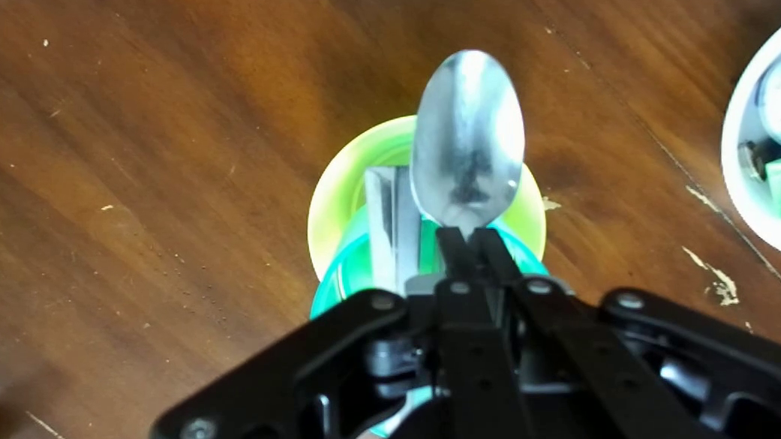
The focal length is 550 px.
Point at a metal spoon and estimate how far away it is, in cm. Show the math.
Pixel: (467, 141)
Endpoints: (457, 226), (481, 52)
Span in pixels = sqrt((481 - 457)^2 + (226 - 52)^2) = 176 px
Actual span ≈ 5.2 cm
Distance = focal length * actual span / span in pixels = 550 * 5.2 / 176 = 16.2 cm
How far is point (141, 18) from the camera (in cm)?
30.7
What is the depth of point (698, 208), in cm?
32.0
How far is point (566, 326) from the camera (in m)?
0.106
